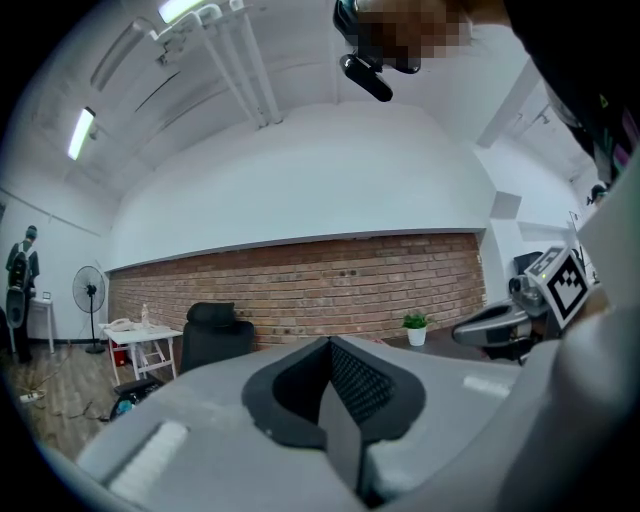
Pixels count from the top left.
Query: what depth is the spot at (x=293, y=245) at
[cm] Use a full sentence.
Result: The spot at (x=293, y=245) has a depth from the camera of 100.1 cm.
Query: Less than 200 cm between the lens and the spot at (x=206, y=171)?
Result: yes
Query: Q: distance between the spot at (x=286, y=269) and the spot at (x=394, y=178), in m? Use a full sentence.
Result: distance from the spot at (x=286, y=269) to the spot at (x=394, y=178) is roughly 0.943 m
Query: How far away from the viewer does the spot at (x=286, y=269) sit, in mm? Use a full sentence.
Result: The spot at (x=286, y=269) sits 974 mm from the camera.
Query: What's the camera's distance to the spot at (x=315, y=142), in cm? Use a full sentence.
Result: Relative to the camera, the spot at (x=315, y=142) sits at a depth of 101.3 cm.
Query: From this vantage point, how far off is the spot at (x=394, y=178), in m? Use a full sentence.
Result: In camera coordinates, the spot at (x=394, y=178) has a depth of 0.879 m.
